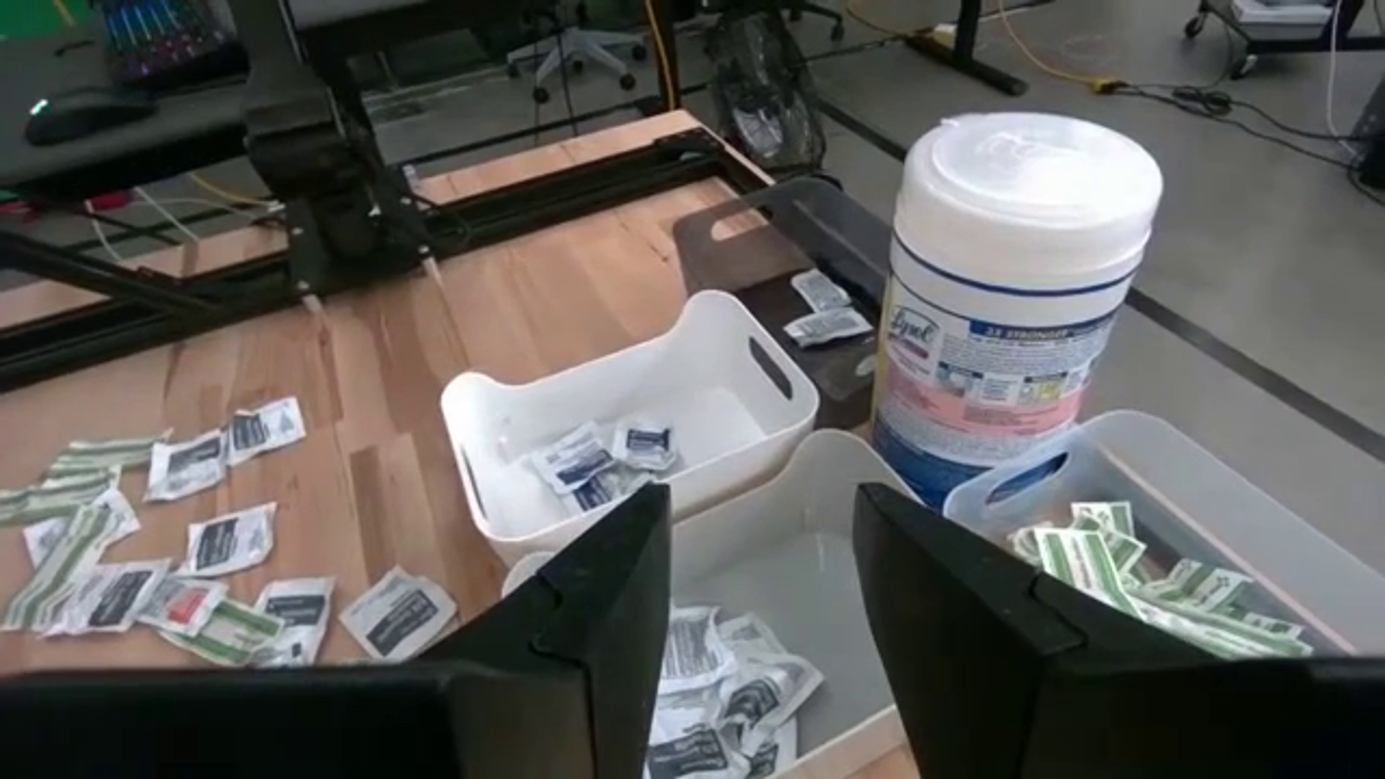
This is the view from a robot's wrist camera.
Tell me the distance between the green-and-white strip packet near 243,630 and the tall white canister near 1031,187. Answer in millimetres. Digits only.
466
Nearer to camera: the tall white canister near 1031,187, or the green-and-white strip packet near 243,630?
tall white canister
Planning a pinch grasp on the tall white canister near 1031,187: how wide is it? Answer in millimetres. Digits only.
94
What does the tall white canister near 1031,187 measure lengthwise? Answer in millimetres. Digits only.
195
